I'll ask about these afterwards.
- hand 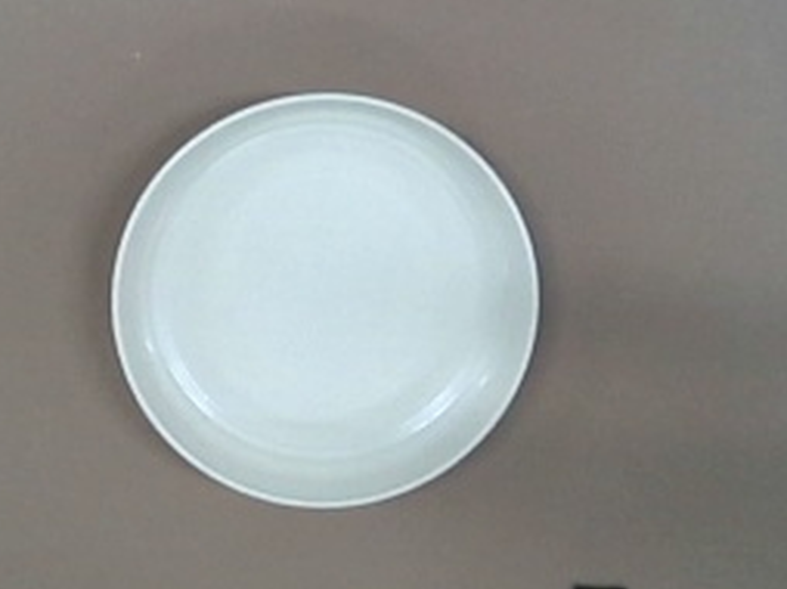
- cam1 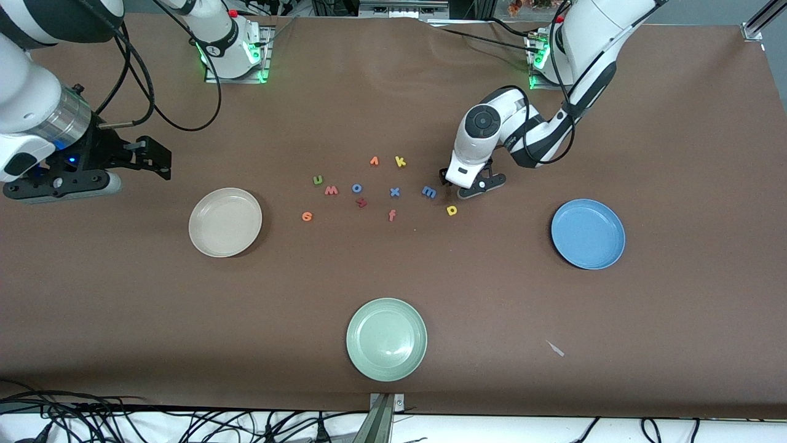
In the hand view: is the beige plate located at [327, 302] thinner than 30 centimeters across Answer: yep
